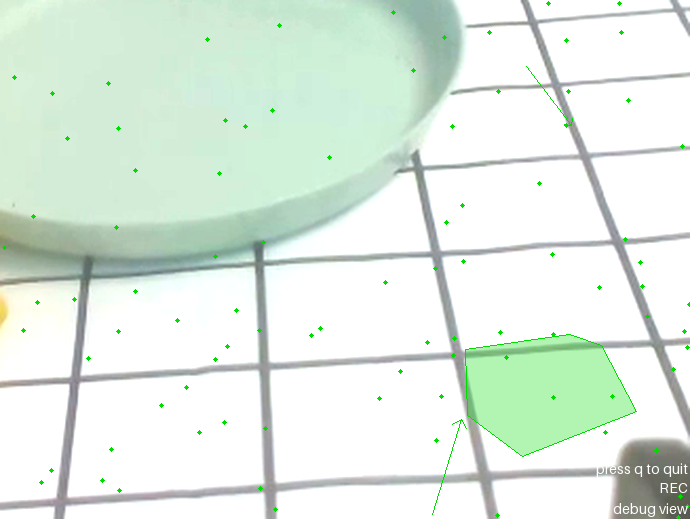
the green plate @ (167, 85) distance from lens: 0.429 meters.
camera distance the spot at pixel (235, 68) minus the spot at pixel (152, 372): 0.108 meters.
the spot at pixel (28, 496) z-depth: 0.295 meters.
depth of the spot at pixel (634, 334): 0.333 meters.
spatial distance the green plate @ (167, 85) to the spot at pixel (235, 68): 0.024 meters.
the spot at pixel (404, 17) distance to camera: 0.446 meters.
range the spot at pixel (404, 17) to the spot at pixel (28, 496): 0.226 meters.
